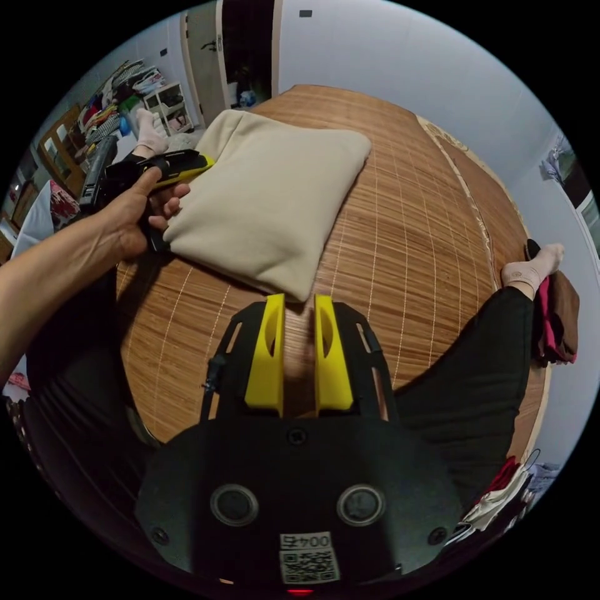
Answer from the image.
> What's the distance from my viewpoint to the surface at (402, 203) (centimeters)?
32.7cm
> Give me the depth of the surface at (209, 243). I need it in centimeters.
22.1cm
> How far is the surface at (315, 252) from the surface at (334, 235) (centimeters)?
8.2cm
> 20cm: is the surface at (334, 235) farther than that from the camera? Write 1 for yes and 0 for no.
1
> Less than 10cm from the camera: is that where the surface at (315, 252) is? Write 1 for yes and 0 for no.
0
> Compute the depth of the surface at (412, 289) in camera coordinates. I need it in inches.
10.7in
